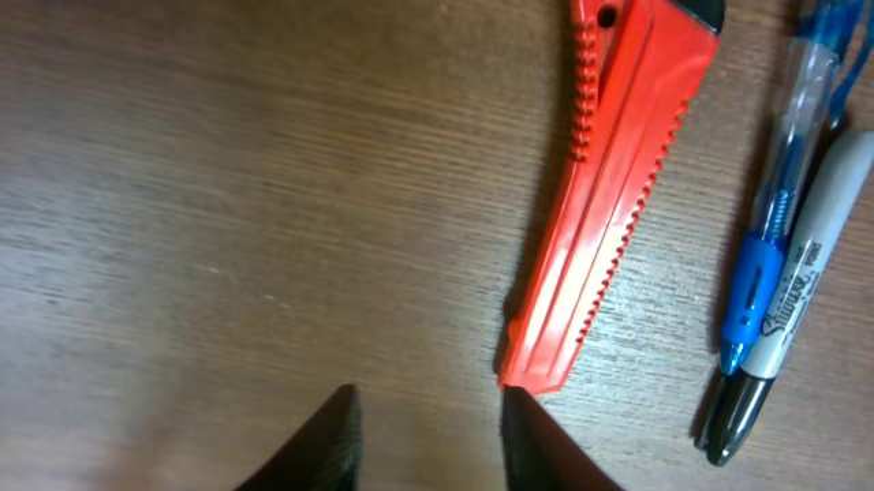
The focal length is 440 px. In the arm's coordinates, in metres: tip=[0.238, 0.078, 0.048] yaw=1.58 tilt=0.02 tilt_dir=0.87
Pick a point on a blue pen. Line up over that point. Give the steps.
Blue pen: at (794, 134)
Spot straight below the gripper: (430, 268)
Gap right in the image ≈ 0.102 m
Gap up in the image ≈ 0.047 m
Image right, in the arm's axes = (cos(yaw), sin(yaw)) = (cos(1.58), sin(1.58)) = (-0.009, 1.000)
Image up, in the arm's axes = (-sin(yaw), cos(yaw)) = (-1.000, -0.009)
Move = gap right * image right + gap up * image up = 0.102 * (-0.009, 1.000) + 0.047 * (-1.000, -0.009) = (-0.048, 0.102) m
New position = tip + move = (0.238, 0.078) + (-0.048, 0.102) = (0.190, 0.180) m
Distance to move = sqrt((-0.048)^2 + 0.102^2) = 0.113 m
Already lined up (within 0.02 m)? 0.113 >= 0.02, so no
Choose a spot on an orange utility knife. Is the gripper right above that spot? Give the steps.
Orange utility knife: at (647, 40)
Spot straight below the gripper: (430, 268)
Gap right in the image ≈ 0.053 m
Gap up in the image ≈ 0.072 m
Image right, in the arm's axes = (cos(yaw), sin(yaw)) = (cos(1.58), sin(1.58)) = (-0.009, 1.000)
Image up, in the arm's axes = (-sin(yaw), cos(yaw)) = (-1.000, -0.009)
Move = gap right * image right + gap up * image up = 0.053 * (-0.009, 1.000) + 0.072 * (-1.000, -0.009) = (-0.072, 0.052) m
New position = tip + move = (0.238, 0.078) + (-0.072, 0.052) = (0.166, 0.130) m
Distance to move = sqrt((-0.072)^2 + 0.052^2) = 0.089 m
Lined up (within 0.02 m)? 0.089 >= 0.02, so no
